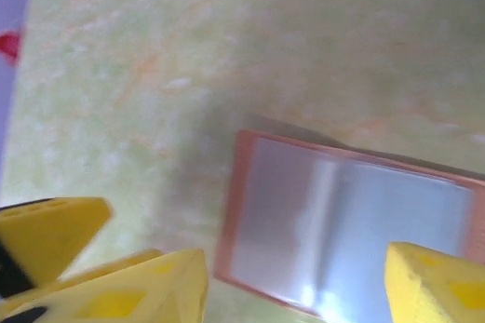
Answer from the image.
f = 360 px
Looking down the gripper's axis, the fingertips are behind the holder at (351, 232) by 94 mm.
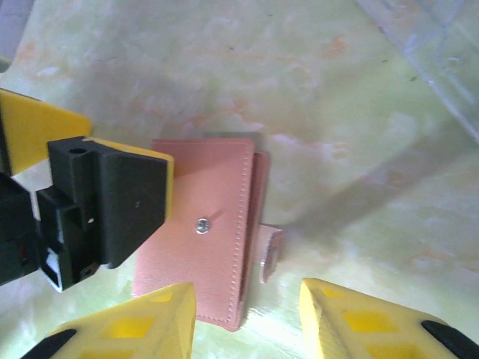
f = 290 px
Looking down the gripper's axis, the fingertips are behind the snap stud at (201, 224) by 75 mm.
